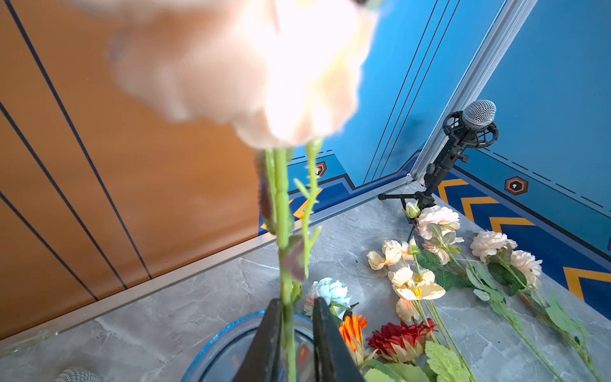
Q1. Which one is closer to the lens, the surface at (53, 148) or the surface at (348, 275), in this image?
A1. surface at (53, 148)

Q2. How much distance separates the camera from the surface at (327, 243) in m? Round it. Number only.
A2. 0.47

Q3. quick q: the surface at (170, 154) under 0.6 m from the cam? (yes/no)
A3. Yes.

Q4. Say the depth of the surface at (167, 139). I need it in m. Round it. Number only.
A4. 0.26

